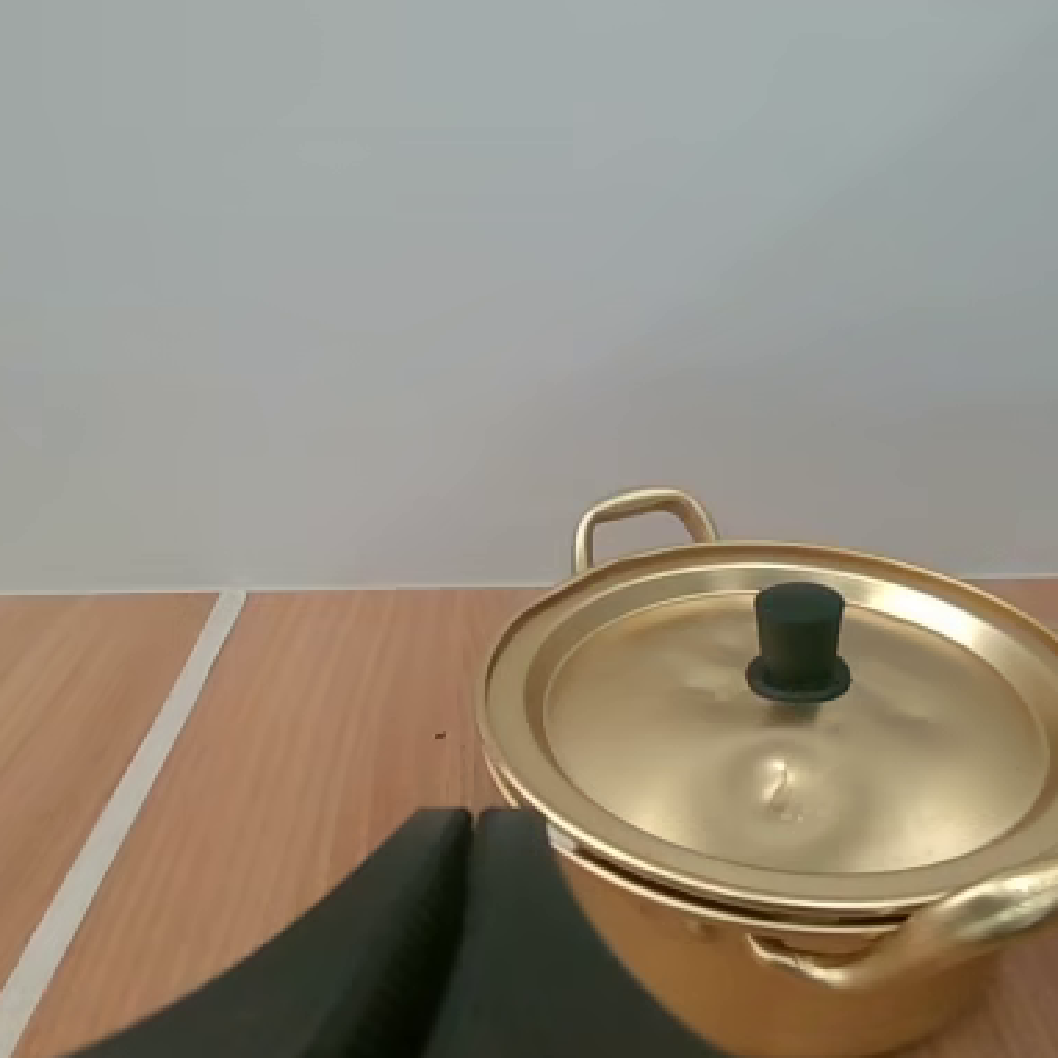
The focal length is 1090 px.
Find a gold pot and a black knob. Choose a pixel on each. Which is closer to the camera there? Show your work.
Gold pot: pixel (782, 973), depth: about 23.6 cm
Black knob: pixel (799, 641), depth: about 27.9 cm
Compare the depths: 23.6 < 27.9
Closer: gold pot
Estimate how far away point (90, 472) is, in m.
0.474
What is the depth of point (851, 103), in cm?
40.8
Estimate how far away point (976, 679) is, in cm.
30.7
